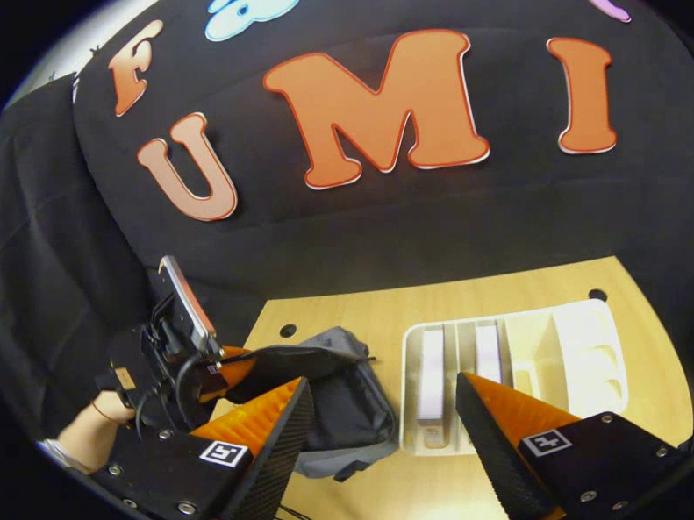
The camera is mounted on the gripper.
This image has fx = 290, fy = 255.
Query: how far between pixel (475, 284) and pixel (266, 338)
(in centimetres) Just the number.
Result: 63.4
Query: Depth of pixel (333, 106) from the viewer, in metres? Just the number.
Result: 0.418
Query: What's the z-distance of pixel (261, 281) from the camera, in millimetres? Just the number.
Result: 853
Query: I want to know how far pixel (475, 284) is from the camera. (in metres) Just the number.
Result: 0.719
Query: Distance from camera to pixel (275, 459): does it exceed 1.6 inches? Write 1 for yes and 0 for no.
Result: 1
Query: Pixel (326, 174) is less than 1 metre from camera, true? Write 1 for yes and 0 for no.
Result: 1
